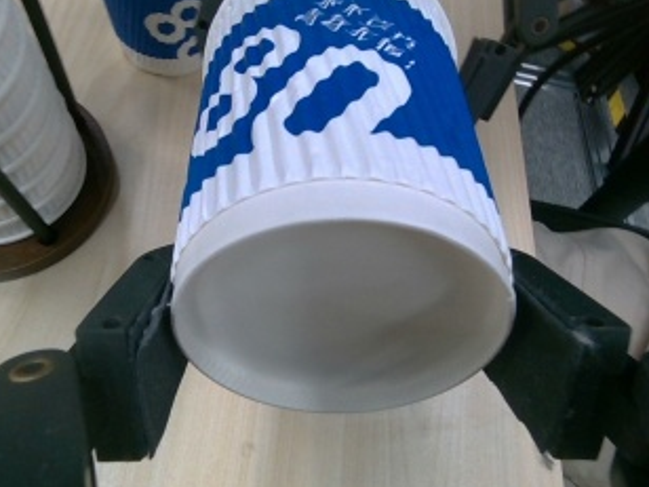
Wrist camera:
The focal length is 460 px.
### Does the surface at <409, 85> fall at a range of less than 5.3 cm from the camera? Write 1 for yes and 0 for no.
0

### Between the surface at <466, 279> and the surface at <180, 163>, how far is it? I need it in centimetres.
20.2 cm.

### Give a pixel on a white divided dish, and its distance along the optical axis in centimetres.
White divided dish not found.

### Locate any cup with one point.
<336, 150>

